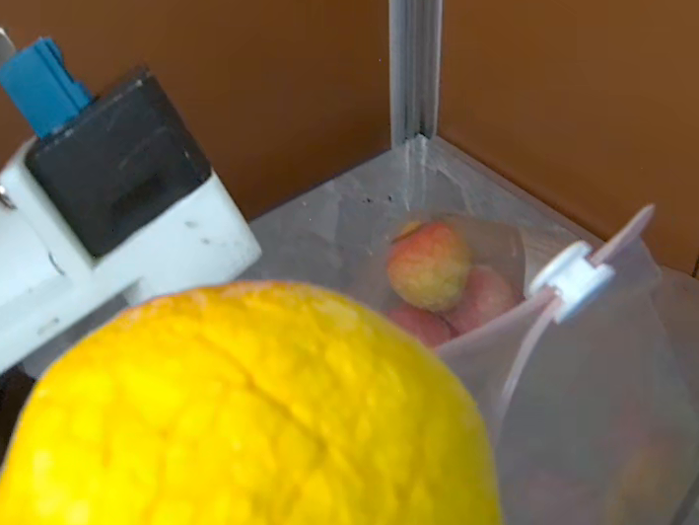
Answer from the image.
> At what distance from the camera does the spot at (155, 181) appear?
around 12.6 centimetres
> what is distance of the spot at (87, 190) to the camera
around 12.2 centimetres
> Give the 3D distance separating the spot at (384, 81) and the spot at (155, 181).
around 70.6 centimetres
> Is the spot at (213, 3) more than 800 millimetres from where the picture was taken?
no
